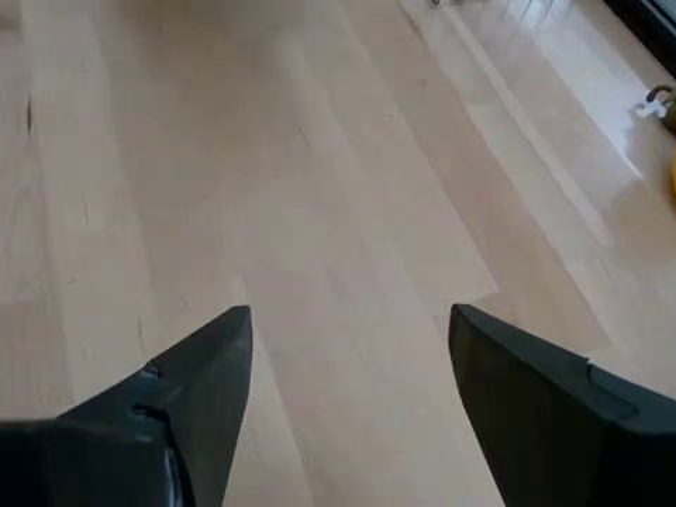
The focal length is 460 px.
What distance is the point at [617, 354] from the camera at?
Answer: approx. 0.265 metres
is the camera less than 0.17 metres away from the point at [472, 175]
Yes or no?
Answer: no
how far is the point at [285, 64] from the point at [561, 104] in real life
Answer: approx. 0.207 metres
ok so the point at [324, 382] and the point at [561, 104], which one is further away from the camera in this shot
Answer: the point at [561, 104]
